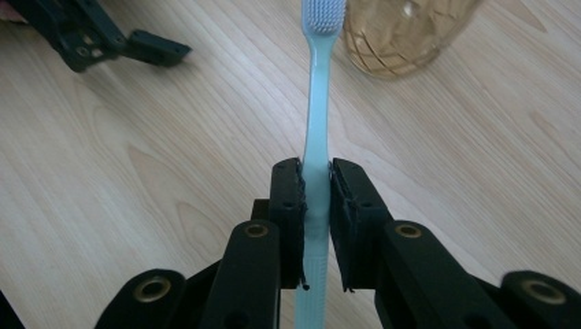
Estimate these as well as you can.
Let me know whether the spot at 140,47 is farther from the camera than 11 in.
nope

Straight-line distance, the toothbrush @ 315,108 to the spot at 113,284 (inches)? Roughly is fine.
7

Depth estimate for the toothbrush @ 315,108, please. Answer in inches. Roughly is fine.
4

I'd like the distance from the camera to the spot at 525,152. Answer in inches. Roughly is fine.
8

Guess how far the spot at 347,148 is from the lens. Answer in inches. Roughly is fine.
8

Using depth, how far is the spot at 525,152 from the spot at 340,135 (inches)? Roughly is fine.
5

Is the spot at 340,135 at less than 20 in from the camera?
yep

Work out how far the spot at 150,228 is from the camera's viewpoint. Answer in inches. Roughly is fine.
8

